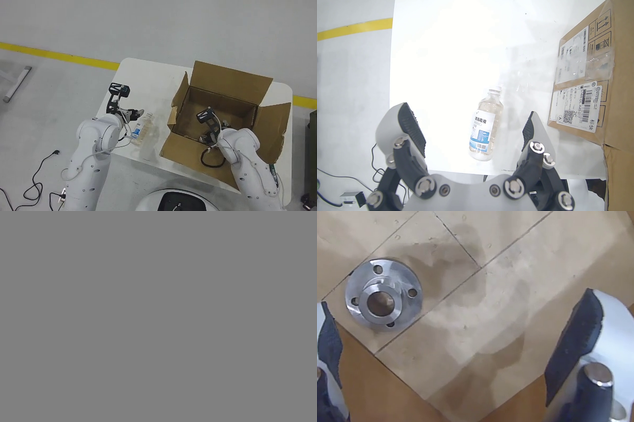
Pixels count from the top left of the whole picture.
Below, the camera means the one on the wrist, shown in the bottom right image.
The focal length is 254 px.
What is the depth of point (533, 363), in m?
0.220
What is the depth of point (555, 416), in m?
0.073
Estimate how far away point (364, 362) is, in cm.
19.1
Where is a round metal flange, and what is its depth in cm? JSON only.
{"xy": [383, 301], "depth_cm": 19.1}
